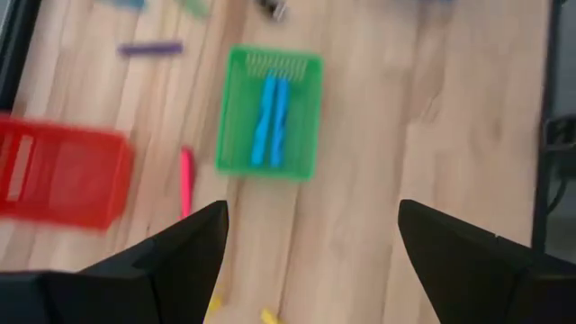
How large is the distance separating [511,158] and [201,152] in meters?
0.44

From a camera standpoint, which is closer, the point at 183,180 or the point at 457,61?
the point at 183,180

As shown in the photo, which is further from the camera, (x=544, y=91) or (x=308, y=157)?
(x=544, y=91)

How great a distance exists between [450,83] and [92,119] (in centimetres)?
50.2

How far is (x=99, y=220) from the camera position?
341mm

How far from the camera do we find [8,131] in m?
0.34

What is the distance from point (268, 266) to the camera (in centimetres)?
38.1

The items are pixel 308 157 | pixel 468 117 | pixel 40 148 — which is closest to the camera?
pixel 308 157

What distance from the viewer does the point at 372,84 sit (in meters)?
0.41

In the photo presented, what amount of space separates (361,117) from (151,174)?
295 mm

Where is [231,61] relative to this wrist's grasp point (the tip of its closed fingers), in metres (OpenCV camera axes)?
(-0.080, -0.142, 0.237)

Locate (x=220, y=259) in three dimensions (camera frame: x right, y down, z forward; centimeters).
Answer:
(-2.3, 3.1, 9.6)

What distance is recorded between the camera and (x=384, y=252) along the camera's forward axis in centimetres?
39.3

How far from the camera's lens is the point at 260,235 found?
15.13 inches

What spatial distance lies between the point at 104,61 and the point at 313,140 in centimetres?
30.7

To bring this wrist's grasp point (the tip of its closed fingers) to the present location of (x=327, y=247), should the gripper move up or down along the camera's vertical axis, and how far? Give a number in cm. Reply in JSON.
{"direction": "down", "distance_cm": 9.2}

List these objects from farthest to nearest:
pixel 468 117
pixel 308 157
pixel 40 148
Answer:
1. pixel 468 117
2. pixel 40 148
3. pixel 308 157

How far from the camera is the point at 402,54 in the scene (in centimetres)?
42.2

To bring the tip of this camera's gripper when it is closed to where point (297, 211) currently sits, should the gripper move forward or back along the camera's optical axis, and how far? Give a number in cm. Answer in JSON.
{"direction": "forward", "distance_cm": 28.1}

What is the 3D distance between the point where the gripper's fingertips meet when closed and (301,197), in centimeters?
28.4

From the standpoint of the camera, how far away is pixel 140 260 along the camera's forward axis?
6.2 cm

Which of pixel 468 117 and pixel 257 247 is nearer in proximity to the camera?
pixel 257 247

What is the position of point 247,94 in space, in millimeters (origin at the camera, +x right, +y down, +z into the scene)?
(-58, -97, 400)

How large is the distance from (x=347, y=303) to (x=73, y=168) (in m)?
0.40

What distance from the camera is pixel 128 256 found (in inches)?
2.51

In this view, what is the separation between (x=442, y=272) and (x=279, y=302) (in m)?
0.34

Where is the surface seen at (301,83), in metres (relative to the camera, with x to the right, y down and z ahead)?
(0.015, -0.112, 0.402)
